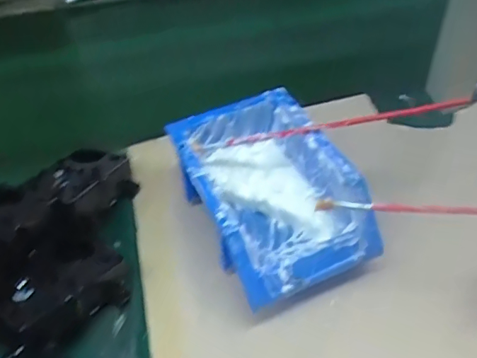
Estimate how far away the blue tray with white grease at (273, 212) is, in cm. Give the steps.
Edges: (232, 103), (314, 284)
Physical size: about 17.3 cm
Apparent size = sqrt((314 - 232)^2 + (284 - 103)^2) = 199 px
Focal length: about 490 px
Depth = focal length * physical size / apparent size = 490 * 17.3 / 199 = 42.6 cm
